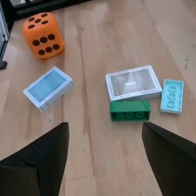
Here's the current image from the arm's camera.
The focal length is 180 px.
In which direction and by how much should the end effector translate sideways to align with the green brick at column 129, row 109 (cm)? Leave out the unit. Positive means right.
5.6
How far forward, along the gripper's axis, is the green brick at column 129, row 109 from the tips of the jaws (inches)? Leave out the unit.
6.4
